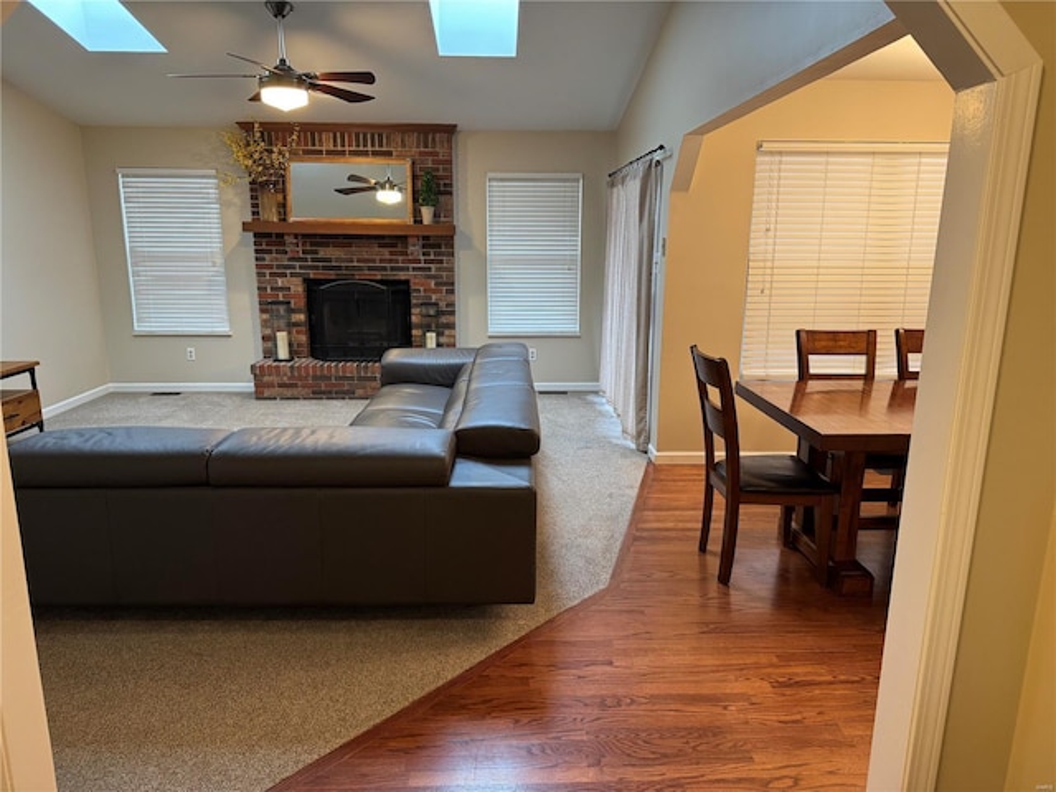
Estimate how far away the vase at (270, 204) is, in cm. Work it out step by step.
Opposite edges: (270, 185), (270, 221)
True span ≈ 32.8 cm
Span in pixels = 221 - 185 = 36 px
Focal length ≈ 660 px
Depth = focal length · true span / span in pixels = 660 · 32.8 / 36 = 601.3 cm
